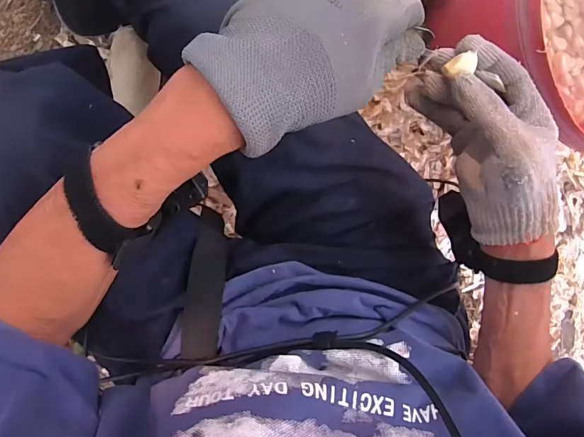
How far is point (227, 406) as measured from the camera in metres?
0.23

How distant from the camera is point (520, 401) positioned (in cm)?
32.6

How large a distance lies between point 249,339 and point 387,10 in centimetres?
28.0

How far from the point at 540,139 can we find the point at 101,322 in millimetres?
371

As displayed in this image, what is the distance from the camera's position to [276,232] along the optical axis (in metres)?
0.41

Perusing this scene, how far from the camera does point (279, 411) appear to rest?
0.725 feet

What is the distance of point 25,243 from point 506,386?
0.39 metres

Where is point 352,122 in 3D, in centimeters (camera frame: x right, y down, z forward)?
(5.9, -9.3, 41.8)

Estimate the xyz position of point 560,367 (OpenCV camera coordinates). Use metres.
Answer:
(0.234, 0.128, 0.311)

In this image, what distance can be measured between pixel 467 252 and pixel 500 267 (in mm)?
33

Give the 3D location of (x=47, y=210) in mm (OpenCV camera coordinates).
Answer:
(-138, -4, 220)

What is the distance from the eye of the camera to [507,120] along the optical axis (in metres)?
0.27

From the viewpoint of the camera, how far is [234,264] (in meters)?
0.40

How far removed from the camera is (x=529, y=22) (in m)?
0.38

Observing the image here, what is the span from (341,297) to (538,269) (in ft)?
0.55

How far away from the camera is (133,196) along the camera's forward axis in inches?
8.62

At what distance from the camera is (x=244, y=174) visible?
383 mm
